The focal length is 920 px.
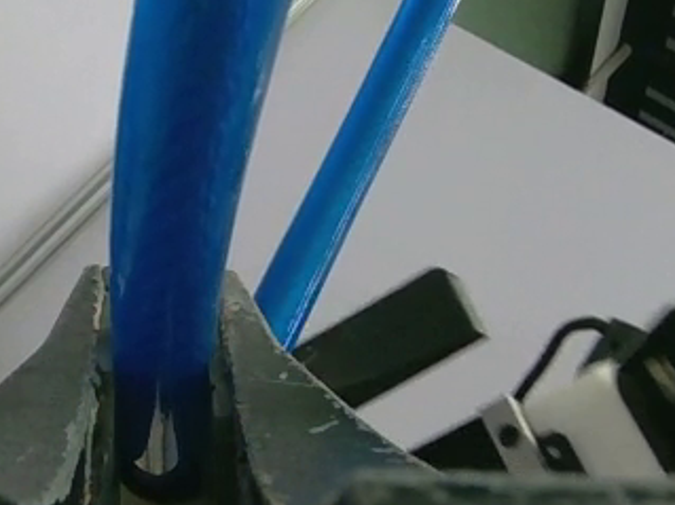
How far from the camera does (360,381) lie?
0.264m

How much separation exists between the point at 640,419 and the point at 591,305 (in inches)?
28.72

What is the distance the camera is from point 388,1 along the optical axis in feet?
3.864

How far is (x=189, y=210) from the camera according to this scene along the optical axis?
0.090 meters

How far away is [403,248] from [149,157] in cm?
96.2

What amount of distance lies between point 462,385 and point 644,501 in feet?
3.151

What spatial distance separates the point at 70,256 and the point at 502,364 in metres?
0.516

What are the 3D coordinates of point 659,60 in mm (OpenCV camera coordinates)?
(962, -598, 2974)

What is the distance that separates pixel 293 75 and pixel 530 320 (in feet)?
1.363

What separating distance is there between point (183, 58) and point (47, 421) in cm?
3.6

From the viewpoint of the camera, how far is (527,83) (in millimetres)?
1108

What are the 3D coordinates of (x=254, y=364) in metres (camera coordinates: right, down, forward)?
(-0.010, 0.012, 0.104)

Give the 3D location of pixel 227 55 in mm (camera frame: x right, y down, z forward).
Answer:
(-10, -17, 80)

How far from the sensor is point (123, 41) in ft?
3.319

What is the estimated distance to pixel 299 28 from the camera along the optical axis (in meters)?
1.181

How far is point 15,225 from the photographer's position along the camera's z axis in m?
1.062

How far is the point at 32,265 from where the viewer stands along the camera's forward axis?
3.587 feet

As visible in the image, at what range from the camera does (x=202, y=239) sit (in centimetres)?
9.3
